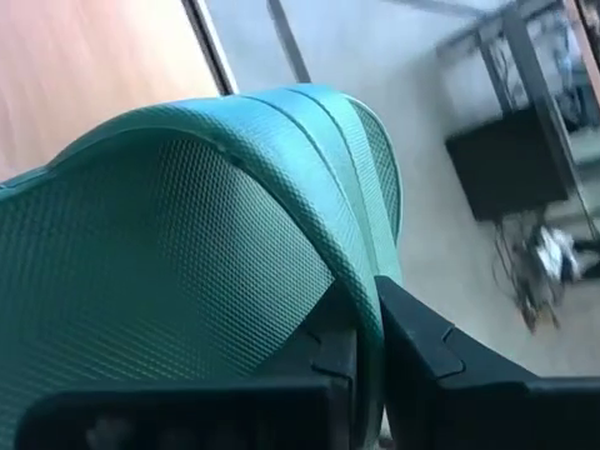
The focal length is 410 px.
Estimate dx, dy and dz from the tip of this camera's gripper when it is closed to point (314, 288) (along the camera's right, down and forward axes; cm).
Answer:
(-1.5, 0.3, 3.1)

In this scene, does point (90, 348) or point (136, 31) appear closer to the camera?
point (90, 348)

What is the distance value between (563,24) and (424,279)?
1.907 metres

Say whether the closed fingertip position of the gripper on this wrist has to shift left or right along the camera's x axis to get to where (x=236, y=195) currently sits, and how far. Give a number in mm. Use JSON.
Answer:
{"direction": "left", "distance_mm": 40}

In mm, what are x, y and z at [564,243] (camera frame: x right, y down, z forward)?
(2079, 143, 3011)

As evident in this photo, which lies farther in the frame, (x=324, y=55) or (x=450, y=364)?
(x=324, y=55)

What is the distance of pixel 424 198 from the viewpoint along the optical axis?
85.29 inches

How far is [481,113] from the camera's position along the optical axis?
283.7 cm

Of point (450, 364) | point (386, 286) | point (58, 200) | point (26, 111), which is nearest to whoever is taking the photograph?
point (450, 364)

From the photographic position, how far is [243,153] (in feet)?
0.261

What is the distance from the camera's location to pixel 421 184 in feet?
7.123

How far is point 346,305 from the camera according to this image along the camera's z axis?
0.276 ft

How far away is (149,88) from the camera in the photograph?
29.2cm

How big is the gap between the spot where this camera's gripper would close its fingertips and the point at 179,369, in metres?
0.063

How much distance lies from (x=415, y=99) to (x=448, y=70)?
1.769 ft

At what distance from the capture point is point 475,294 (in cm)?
235.7

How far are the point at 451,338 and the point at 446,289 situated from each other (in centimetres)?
226.5

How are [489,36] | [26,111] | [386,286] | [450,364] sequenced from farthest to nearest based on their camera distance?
[489,36]
[26,111]
[386,286]
[450,364]

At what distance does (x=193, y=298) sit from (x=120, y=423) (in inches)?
3.68

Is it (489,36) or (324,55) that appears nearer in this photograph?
(324,55)

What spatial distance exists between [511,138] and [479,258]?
2.450 feet

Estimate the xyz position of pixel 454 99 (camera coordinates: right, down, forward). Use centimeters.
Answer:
(102.2, -83.0, 260.1)

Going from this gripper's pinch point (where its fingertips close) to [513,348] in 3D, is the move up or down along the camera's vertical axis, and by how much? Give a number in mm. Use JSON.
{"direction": "down", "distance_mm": 798}

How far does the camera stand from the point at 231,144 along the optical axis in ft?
0.262

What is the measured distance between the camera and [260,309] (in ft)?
0.431

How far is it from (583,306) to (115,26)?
13.948ft

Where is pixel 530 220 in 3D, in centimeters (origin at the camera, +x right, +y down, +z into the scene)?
(173.0, -3.3, 289.9)
